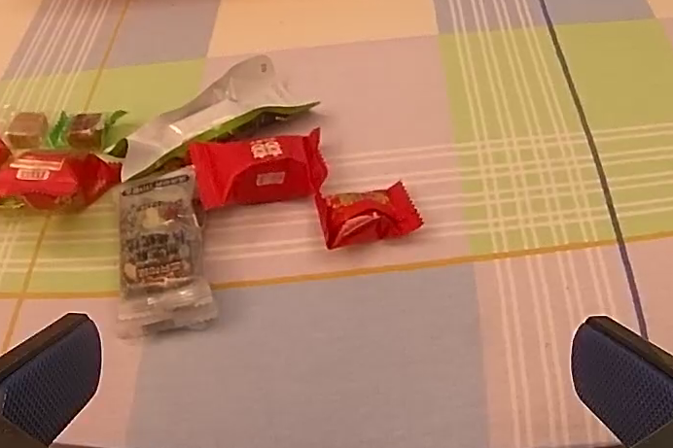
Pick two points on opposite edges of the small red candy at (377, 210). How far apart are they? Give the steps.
Actual size ≈ 4.6 cm
Edge pixels: (320, 221), (414, 204)
Size in the image = √((414 − 320)² + (221 − 204)²) = 96 px
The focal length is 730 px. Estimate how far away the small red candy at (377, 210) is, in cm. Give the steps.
Depth = focal length × actual size / size in the image = 730 × 4.6 / 96 = 35.0 cm
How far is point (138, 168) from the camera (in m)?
0.357
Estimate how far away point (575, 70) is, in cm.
41.6
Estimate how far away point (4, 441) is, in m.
0.070
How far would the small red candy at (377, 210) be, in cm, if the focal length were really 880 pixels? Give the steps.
Depth = focal length × actual size / size in the image = 880 × 4.6 / 96 = 42.2 cm
